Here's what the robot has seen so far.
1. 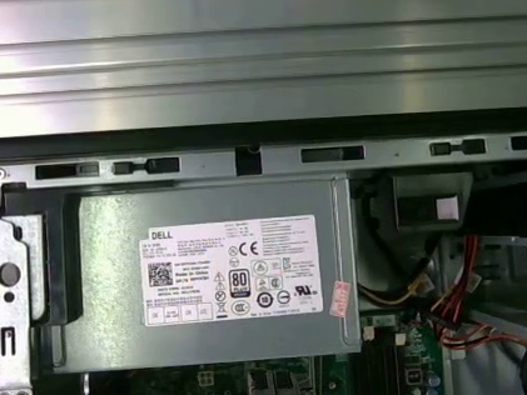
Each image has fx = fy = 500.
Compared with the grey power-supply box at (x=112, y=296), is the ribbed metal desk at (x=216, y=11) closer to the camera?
No
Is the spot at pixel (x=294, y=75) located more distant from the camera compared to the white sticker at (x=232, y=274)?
Yes
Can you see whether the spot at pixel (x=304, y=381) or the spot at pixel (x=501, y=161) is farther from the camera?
The spot at pixel (x=304, y=381)
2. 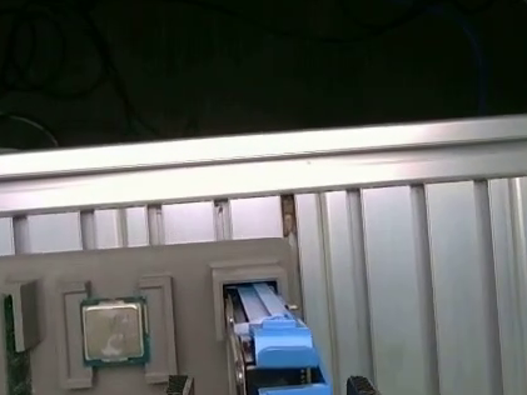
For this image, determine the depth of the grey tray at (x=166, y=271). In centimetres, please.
28.1 cm
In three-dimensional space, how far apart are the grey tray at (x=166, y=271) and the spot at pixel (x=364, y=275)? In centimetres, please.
11.8 cm
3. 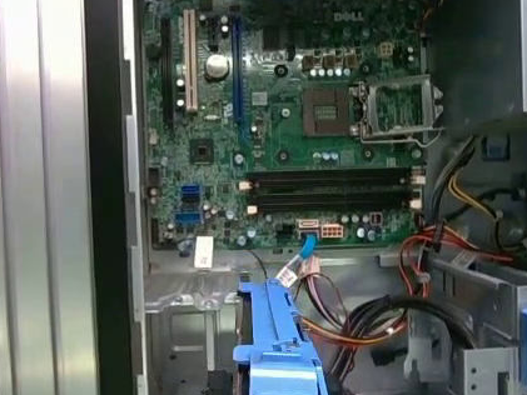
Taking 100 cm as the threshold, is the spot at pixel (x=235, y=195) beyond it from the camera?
No
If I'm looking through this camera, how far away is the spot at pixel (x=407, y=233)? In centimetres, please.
44.4 cm
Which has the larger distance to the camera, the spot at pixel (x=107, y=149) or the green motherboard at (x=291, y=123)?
The green motherboard at (x=291, y=123)
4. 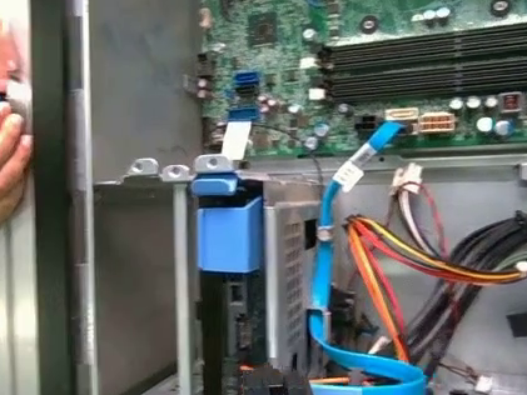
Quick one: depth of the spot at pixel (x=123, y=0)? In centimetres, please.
28.7 cm
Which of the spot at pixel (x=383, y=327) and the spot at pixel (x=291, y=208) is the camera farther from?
The spot at pixel (x=383, y=327)
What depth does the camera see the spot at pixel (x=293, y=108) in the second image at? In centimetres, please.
113.7 cm
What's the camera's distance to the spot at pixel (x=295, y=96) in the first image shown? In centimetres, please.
38.5 cm
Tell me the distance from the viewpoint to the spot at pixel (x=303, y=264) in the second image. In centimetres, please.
29.7 cm
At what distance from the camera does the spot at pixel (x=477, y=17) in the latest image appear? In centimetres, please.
30.2 cm
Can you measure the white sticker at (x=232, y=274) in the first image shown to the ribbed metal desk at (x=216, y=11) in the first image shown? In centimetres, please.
24.8 cm
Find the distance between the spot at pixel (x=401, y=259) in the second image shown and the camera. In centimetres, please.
30.3 cm
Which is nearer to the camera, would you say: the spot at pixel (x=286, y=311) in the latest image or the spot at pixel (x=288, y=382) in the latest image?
The spot at pixel (x=288, y=382) in the latest image
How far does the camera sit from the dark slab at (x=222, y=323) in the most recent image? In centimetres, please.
21.0 cm
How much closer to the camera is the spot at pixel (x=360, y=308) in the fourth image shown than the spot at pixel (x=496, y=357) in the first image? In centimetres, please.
5.4 cm
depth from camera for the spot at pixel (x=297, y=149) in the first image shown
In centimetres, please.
21.1 cm
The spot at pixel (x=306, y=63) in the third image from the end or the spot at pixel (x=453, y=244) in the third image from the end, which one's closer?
The spot at pixel (x=453, y=244) in the third image from the end
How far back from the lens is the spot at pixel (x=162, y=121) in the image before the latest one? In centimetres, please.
43.1 cm
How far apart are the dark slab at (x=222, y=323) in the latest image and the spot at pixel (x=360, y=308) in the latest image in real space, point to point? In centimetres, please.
14.0 cm
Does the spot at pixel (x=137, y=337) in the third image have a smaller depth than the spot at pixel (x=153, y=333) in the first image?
No
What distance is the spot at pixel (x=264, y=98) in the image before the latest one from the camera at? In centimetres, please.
43.5 cm
